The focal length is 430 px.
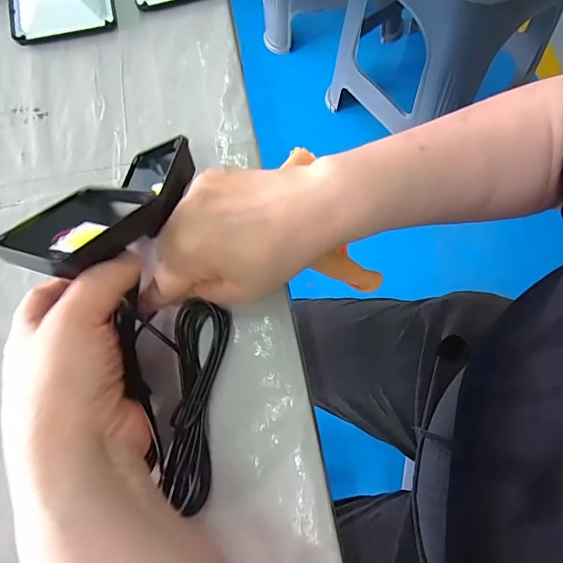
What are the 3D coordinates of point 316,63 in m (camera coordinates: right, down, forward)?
(0.104, -0.619, 1.226)

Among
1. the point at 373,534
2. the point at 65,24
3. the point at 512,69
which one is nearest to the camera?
the point at 65,24

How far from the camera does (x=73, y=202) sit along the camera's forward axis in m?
0.274

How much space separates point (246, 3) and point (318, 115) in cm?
41.3

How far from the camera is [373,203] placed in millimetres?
240

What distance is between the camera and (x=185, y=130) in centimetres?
34.1

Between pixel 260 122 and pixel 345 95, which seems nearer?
pixel 345 95

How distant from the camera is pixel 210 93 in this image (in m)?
0.348

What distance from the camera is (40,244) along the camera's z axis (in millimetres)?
255

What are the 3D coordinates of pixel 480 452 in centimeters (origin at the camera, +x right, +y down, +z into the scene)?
(10.7, 9.2, 22.4)

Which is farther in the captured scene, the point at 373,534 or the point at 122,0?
the point at 373,534

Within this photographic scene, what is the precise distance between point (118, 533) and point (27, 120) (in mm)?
311

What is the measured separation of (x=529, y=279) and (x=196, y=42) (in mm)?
423

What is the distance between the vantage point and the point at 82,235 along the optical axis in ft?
0.834

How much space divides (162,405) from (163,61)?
0.267 meters

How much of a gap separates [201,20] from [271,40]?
991 millimetres

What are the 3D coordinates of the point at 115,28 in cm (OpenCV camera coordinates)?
(-13.3, -20.5, 36.5)

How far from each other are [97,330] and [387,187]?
0.165 meters

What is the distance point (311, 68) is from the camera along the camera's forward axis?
48.70 inches

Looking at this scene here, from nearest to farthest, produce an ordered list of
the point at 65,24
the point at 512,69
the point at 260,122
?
the point at 65,24
the point at 512,69
the point at 260,122

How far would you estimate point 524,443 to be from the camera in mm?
198

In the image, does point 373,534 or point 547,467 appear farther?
point 373,534

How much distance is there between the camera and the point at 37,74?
0.359 m
